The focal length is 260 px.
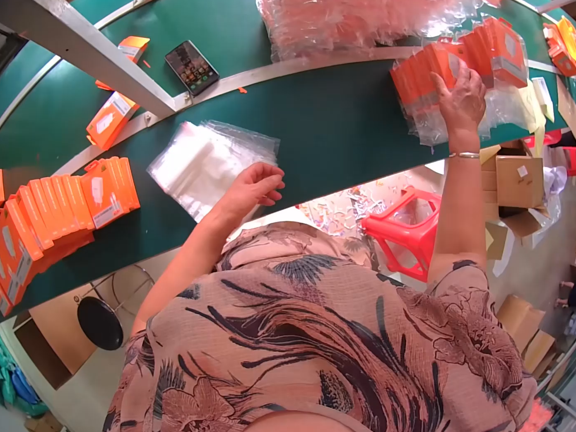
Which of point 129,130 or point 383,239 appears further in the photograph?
point 383,239

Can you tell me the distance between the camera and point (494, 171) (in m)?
1.206

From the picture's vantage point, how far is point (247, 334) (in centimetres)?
20.6

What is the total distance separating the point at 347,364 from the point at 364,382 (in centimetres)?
1.7

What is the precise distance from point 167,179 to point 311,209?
3.339 feet

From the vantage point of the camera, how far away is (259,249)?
37.2cm

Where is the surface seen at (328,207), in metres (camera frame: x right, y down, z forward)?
(0.234, -0.048, 1.465)

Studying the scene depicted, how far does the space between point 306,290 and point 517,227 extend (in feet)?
8.645

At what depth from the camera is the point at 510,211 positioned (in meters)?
1.516

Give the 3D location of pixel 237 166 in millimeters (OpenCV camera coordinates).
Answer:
(-111, -107, 541)

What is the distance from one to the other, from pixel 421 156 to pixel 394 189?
0.705 metres

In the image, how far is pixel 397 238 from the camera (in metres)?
1.175

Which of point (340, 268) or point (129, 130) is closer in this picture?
point (340, 268)

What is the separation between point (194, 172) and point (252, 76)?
0.848 ft

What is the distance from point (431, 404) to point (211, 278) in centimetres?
23.4

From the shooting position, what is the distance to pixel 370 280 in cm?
22.5

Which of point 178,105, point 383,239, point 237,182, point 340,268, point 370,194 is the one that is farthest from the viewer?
point 370,194

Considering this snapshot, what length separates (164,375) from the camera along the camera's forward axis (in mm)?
170

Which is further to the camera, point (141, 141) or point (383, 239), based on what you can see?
point (383, 239)

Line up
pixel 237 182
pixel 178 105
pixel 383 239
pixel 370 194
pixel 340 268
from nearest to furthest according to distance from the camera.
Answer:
pixel 340 268
pixel 237 182
pixel 178 105
pixel 383 239
pixel 370 194

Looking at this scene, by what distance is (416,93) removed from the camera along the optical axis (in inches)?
19.19

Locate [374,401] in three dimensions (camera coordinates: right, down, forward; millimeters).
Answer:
(54, 120, 125)

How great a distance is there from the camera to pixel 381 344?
6.94 inches
